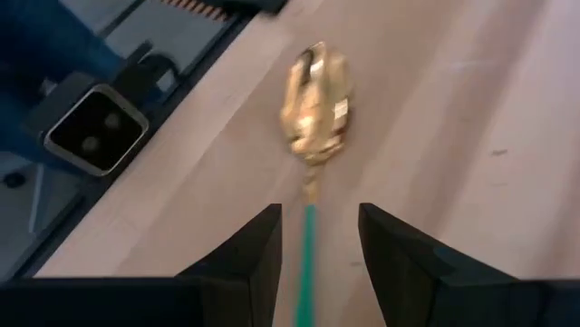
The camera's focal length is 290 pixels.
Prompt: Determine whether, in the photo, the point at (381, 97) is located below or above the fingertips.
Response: Above.

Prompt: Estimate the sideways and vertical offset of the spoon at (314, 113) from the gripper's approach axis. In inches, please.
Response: 0.1 in to the right, 1.0 in up.

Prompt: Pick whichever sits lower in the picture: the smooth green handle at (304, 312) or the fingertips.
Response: The smooth green handle at (304, 312).

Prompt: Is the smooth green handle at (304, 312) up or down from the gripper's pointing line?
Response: Down.

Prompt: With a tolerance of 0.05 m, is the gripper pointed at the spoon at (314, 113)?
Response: Yes.

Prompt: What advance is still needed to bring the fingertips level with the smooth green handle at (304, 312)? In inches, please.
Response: 0.3 in.

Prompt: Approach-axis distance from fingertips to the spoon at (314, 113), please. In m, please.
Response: 0.067 m.

